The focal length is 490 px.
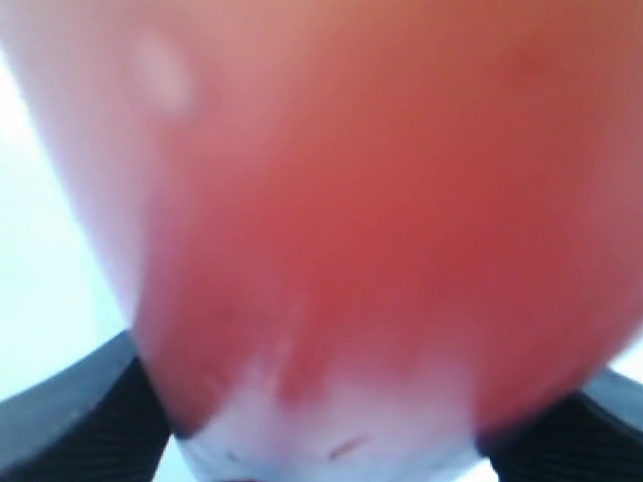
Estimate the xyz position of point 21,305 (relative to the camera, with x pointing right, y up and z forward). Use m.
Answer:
(-0.136, -0.040, 0.228)

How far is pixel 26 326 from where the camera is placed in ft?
0.749

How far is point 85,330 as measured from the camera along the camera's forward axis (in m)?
0.240

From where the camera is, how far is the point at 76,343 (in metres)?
0.239

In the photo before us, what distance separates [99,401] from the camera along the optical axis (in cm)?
7.7

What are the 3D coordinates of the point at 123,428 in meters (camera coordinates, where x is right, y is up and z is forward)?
(-0.034, -0.036, 0.086)

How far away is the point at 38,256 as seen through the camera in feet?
0.758

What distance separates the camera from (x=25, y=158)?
0.754ft

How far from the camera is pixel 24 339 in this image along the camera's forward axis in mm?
228

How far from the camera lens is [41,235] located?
0.231 meters

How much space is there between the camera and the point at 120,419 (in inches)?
3.31
